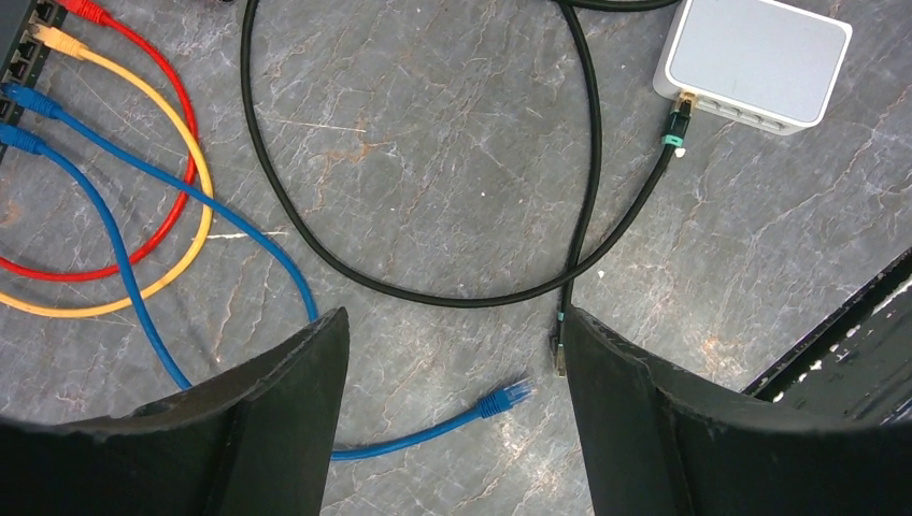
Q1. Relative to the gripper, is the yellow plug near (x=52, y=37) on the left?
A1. yep

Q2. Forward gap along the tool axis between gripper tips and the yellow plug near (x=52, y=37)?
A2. 0.233 m

